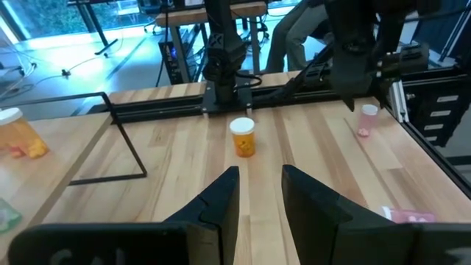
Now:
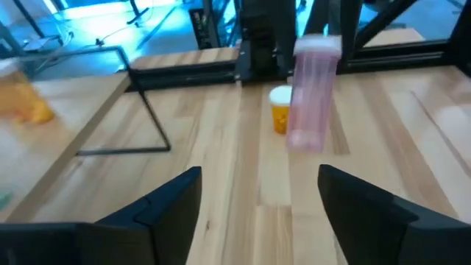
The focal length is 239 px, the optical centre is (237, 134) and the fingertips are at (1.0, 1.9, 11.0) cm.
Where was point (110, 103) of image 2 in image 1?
[97, 138]
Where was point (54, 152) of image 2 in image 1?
[51, 182]
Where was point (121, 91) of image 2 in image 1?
[105, 128]
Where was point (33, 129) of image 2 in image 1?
[28, 164]
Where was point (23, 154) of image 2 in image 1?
[22, 186]
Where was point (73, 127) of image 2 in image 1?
[67, 160]
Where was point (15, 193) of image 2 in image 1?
[23, 215]
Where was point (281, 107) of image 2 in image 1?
[241, 135]
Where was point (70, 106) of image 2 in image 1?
[60, 141]
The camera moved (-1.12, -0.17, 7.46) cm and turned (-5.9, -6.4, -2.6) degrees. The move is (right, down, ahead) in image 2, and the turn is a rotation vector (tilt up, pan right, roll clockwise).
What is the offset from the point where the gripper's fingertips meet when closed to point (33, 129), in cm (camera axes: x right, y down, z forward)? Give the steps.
Match in image 1: (28, 164)
Lens distortion: small
With the camera's turn undone = (28, 164) rotated by (5.9, 6.4, 2.6) degrees = (72, 130)
Shift in x = 72 − 33 = 39 px
Pixels from centre = 72 − 237 = -165 px
Depth = (focal length × move right − pixels from centre × move ahead) / shift = (239 × (-1.12) − (-165) × 7.46) / 39 = (-267.68 − (-1230.9)) / 39 = 963.22 / 39 = 24.7 cm
Right of the camera ≈ -21.4 cm
Down from the camera ≈ -0.5 cm
From the fingertips = (right, down, depth) − fingertips = (-21.4, -0.5, 24.7) − (1.0, 1.9, 11.0) = (-22.4, -2.4, 13.7) cm
Is that point where the fingertips would close? no
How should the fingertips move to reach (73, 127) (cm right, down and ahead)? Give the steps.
Match in image 1: (67, 160)
Lens distortion: small
With the camera's turn undone = (67, 160) rotated by (5.9, 6.4, 2.6) degrees = (105, 128)
Shift in x = 105 − 73 = 32 px
Pixels from centre = 105 − 237 = -132 px
Depth = (focal length × move right − pixels from centre × move ahead) / shift = (239 × (-1.12) − (-132) × 7.46) / 32 = (-267.68 − (-984.72)) / 32 = 717.04 / 32 = 22.4 cm
Right of the camera ≈ -15.6 cm
Down from the camera ≈ -0.7 cm
From the fingertips = (right, down, depth) − fingertips = (-15.6, -0.7, 22.4) − (1.0, 1.9, 11.0) = (-16.6, -2.6, 11.4) cm
Is that point where the fingertips would close? no
